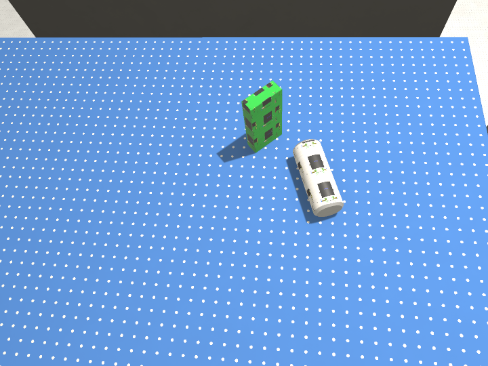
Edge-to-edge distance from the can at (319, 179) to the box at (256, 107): 5.2 cm
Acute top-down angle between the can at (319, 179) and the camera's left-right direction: 77 deg
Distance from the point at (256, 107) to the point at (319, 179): 16.1 cm
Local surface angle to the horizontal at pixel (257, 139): 90 deg
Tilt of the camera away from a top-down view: 26 deg
